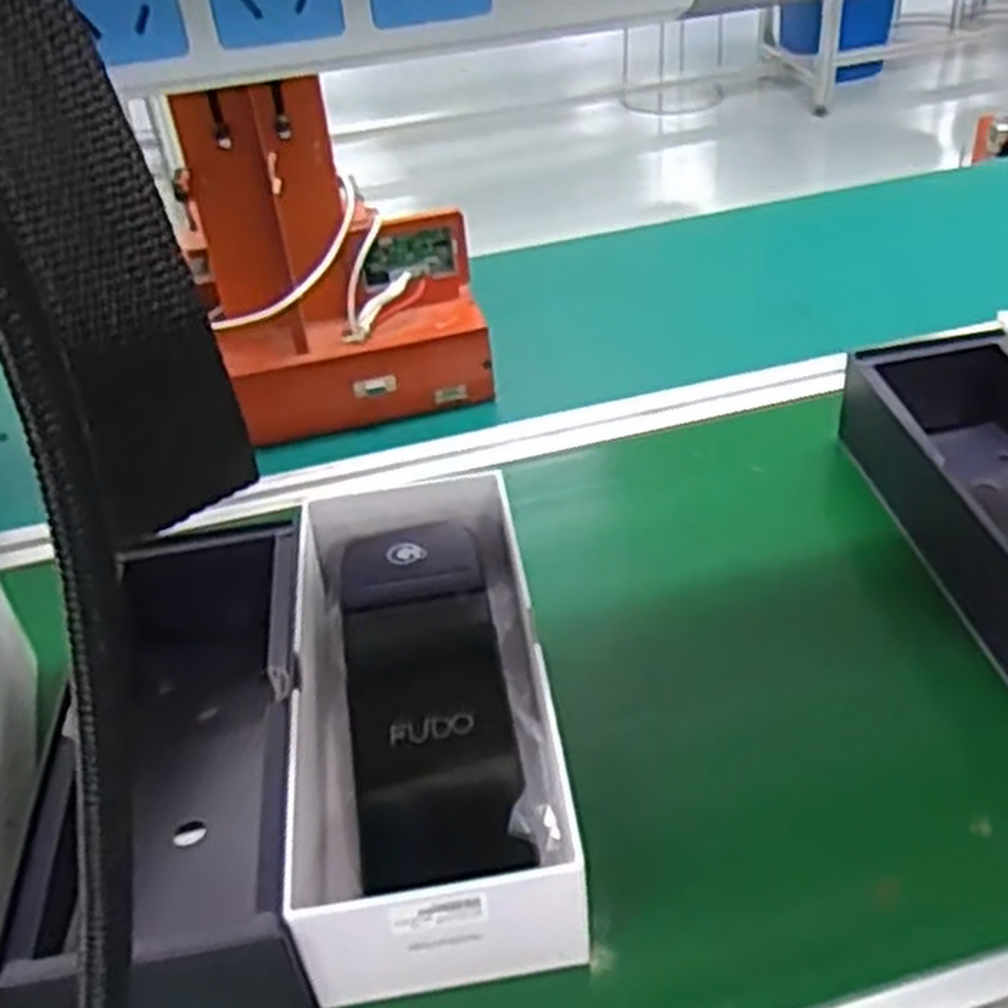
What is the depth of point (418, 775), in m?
0.499
